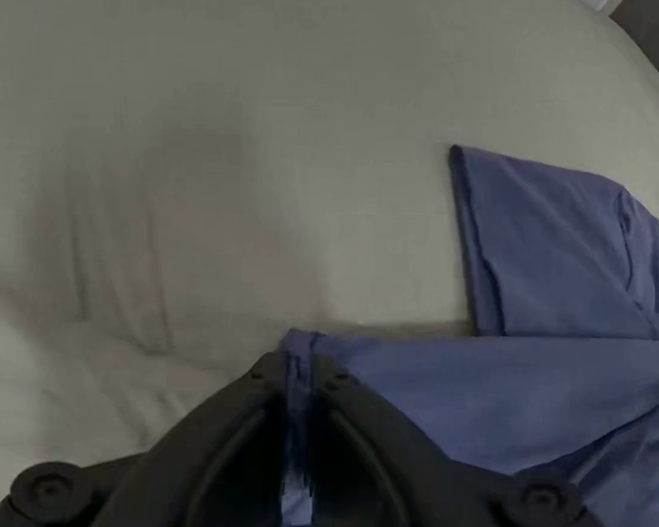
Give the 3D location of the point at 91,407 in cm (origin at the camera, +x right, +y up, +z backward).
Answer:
(-9.1, -6.0, -10.4)

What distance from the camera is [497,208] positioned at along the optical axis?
0.631 feet

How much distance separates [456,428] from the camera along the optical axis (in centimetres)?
16.7

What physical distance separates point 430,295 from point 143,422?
0.137 m

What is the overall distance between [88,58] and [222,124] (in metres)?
0.103

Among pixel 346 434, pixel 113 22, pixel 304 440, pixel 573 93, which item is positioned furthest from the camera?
pixel 573 93

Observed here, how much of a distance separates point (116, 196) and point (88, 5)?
17.2 cm

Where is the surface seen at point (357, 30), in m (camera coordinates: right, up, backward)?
(0.023, 0.165, -0.203)

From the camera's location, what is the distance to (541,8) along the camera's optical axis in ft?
1.213

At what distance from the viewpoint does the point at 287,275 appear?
14.2 centimetres

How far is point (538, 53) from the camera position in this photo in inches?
11.34

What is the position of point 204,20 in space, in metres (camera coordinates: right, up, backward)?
(-0.080, 0.155, -0.170)

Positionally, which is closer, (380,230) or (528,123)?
(380,230)

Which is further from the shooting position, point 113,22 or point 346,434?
point 113,22

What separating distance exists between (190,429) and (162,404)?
56 millimetres

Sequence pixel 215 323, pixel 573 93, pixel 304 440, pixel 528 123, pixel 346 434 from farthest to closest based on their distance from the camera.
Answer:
1. pixel 573 93
2. pixel 528 123
3. pixel 215 323
4. pixel 304 440
5. pixel 346 434

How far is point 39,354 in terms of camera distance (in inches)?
4.00

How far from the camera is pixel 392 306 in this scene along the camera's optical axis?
15.3 cm

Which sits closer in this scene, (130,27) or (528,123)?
(130,27)

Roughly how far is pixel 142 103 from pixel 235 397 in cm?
14.8

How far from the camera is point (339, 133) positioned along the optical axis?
0.170 meters

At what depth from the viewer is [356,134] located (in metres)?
0.173

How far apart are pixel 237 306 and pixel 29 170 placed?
12.4 cm
